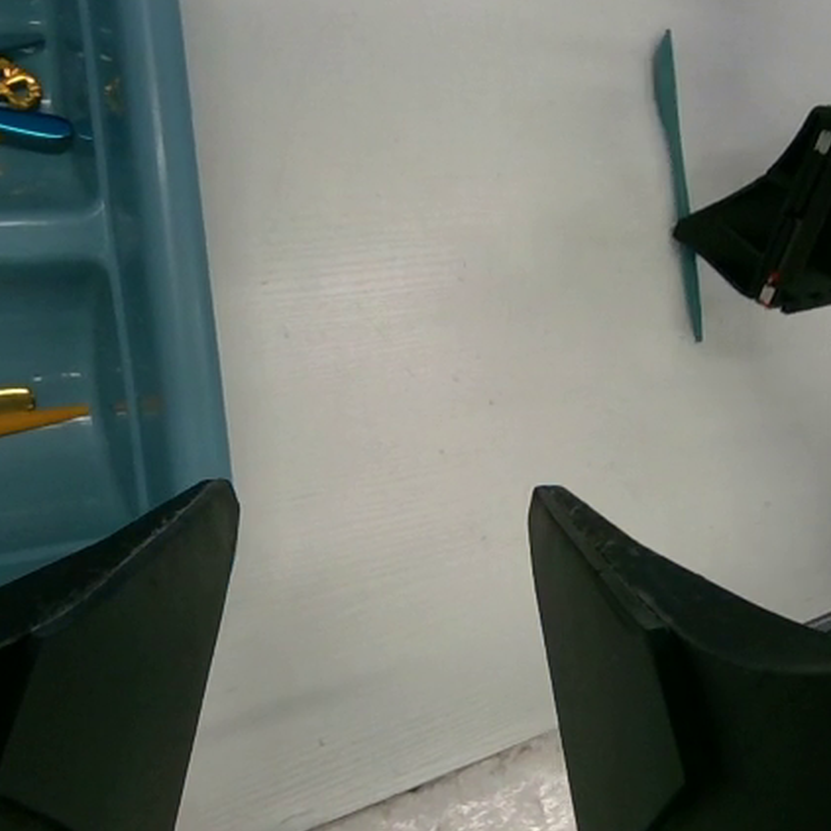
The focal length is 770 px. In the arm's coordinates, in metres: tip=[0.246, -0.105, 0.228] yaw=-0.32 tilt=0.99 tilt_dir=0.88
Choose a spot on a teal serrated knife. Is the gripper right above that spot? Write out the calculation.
Teal serrated knife: pixel (664, 55)
Going straight down, the gripper lands at: (220, 465)
Offset right in the image ≈ 0.286 m
Offset up in the image ≈ 0.235 m
Image right, in the arm's axes = (cos(yaw), sin(yaw)) = (cos(-0.32), sin(-0.32)) = (0.949, -0.315)
Image up, in the arm's axes = (-sin(yaw), cos(yaw)) = (0.315, 0.949)
Move = offset right × image right + offset up × image up = 0.286 × (0.949, -0.315) + 0.235 × (0.315, 0.949) = (0.345, 0.133) m
Target = tip + move = (0.246, -0.105) + (0.345, 0.133) = (0.591, 0.028) m
Distance to move = √(0.345² + 0.133²) = 0.370 m
Lined up (within 0.02 m)? 0.370 ≥ 0.02, so no
